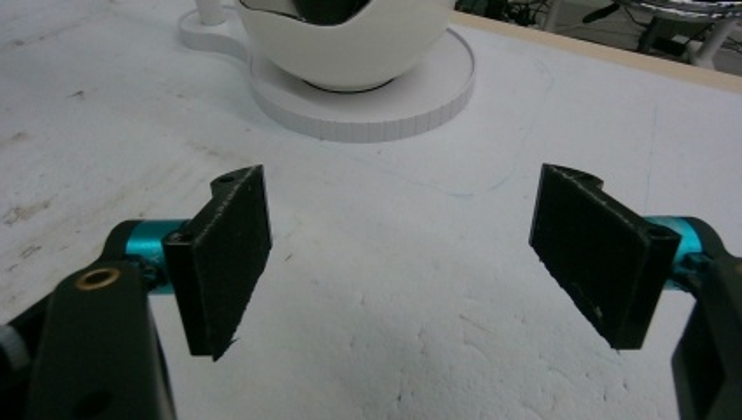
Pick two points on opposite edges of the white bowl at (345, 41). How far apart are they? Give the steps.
Real size ≈ 10.3 cm
Edges: (256, 46), (431, 46)
Size in the image = 431 − 256 = 175 px
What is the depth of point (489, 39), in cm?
32.6
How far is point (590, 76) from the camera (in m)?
0.287
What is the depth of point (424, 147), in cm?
23.4
